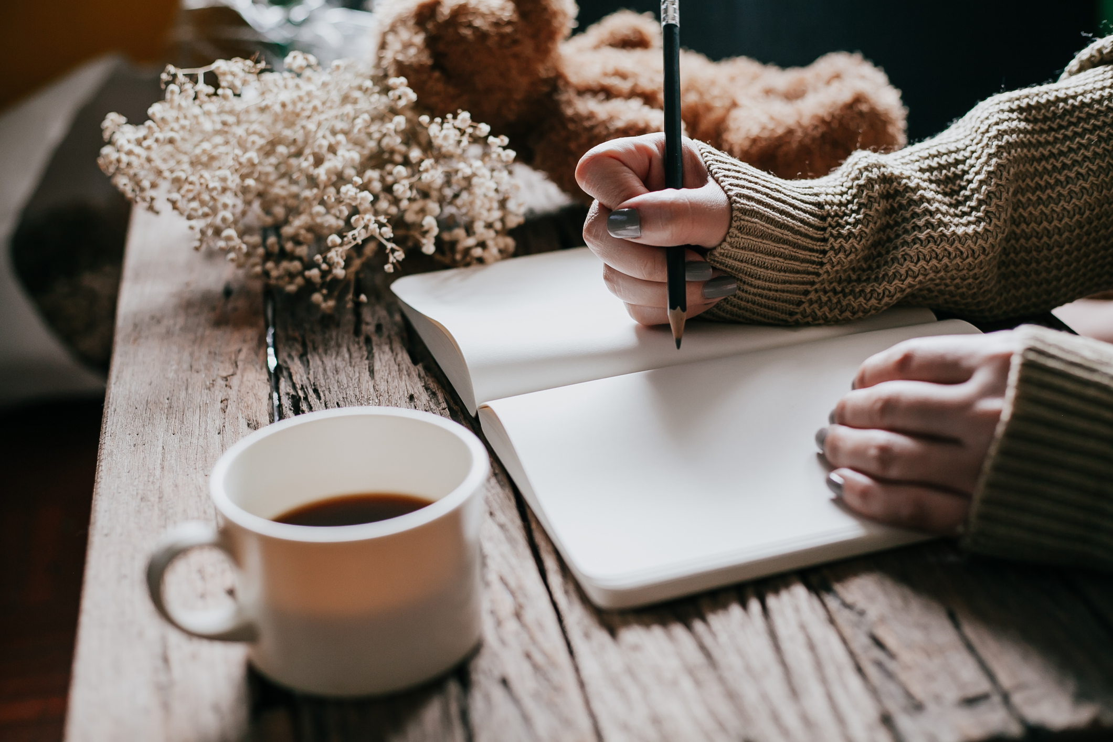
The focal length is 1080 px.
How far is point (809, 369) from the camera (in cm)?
41.6
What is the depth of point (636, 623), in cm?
32.3
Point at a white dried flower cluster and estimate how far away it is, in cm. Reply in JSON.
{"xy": [315, 171], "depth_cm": 50.5}
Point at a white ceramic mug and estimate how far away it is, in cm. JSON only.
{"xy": [347, 568], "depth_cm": 28.7}
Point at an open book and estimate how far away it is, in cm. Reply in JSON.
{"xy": [656, 426], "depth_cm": 38.6}
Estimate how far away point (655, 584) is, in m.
0.32
